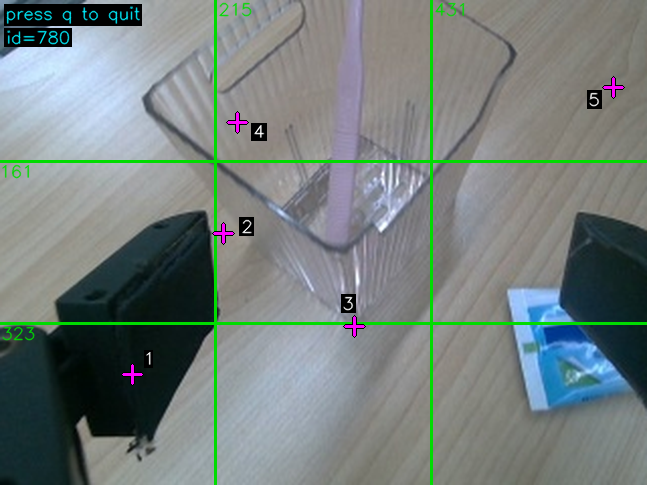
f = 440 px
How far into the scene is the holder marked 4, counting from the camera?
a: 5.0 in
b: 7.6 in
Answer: b
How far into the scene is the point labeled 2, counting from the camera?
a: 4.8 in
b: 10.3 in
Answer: b
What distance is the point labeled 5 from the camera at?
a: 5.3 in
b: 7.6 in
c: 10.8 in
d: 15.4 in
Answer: c
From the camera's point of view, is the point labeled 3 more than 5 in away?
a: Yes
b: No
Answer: a
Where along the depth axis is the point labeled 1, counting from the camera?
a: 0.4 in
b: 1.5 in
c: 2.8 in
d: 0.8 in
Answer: c
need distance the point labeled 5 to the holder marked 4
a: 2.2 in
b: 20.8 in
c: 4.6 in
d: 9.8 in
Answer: d
